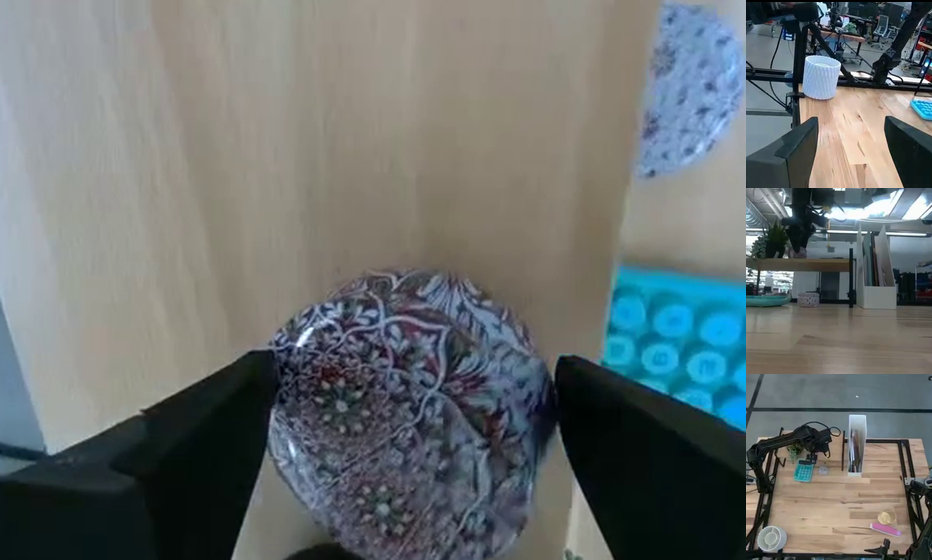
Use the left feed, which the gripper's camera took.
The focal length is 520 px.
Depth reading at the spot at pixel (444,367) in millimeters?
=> 96mm.
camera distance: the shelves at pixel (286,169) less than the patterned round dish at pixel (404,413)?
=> No.
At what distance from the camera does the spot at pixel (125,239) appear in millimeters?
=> 154mm.
